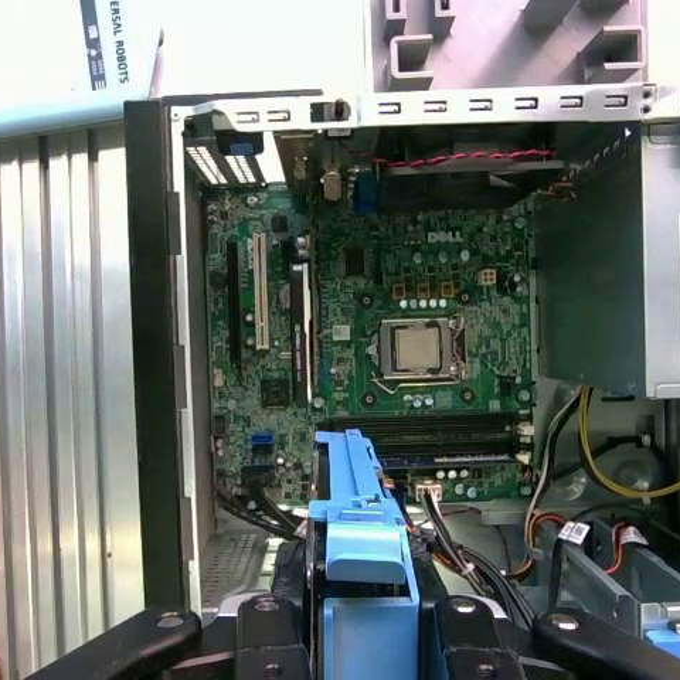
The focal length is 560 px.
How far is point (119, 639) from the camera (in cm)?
9.9
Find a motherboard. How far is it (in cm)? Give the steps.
Location: (381, 325)
Endpoints: (212, 345), (531, 342)
Size in pixels = √((531 - 212)² + (345 - 342)²) = 319 px
True size ≈ 24.2 cm
Depth = focal length · true size / size in pixels = 560 · 24.2 / 319 = 42.5 cm
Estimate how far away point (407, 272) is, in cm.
42.4
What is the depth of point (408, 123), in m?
0.267
